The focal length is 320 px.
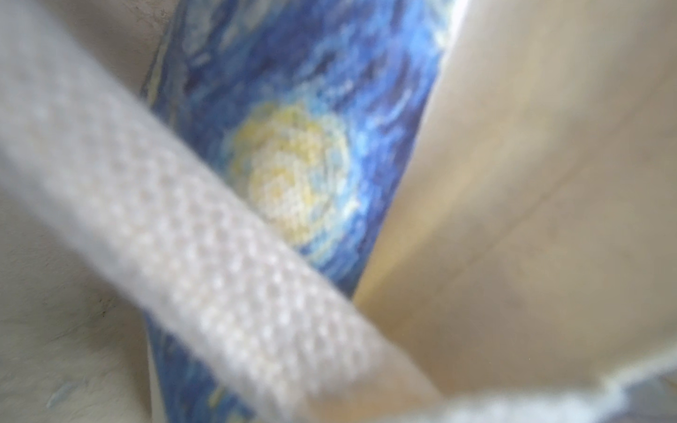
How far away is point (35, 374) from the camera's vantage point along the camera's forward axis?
0.116 meters

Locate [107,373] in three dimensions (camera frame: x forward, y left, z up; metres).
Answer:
(0.130, 0.100, -0.066)

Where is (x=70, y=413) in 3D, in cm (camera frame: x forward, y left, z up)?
(12.0, 10.7, -7.6)

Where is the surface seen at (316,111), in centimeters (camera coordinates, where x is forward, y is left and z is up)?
(5.3, 0.4, 1.6)

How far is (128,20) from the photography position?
17.5cm

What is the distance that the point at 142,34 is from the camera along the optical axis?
0.586 ft

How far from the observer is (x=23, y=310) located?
0.118 meters

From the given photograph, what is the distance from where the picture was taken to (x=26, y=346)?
0.116 meters

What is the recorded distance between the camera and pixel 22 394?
112mm

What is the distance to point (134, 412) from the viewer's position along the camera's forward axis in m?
0.133

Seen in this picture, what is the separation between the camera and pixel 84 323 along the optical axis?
0.130 metres

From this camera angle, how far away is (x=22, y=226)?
0.124m
